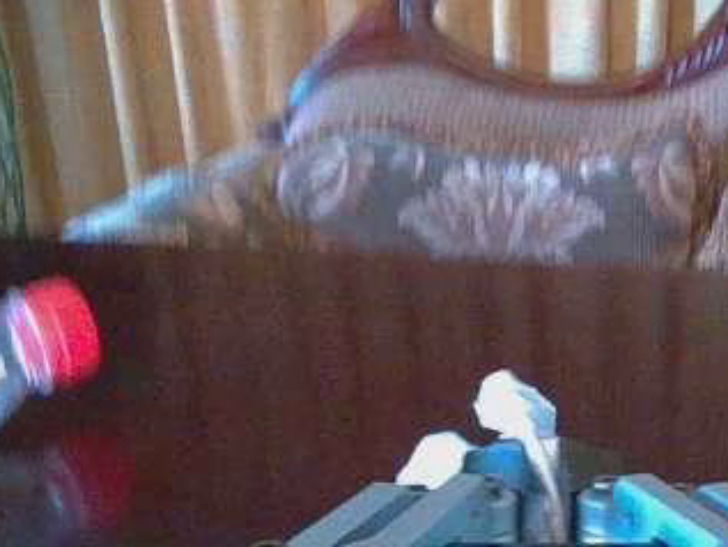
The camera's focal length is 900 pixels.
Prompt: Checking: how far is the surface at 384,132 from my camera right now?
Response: About 148 centimetres

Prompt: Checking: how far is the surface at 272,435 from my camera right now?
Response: About 31 centimetres

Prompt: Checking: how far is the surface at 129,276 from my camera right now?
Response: About 47 centimetres

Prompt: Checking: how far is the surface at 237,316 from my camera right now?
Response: About 41 centimetres

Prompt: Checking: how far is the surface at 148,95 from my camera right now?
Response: About 253 centimetres

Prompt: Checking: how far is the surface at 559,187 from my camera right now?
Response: About 137 centimetres

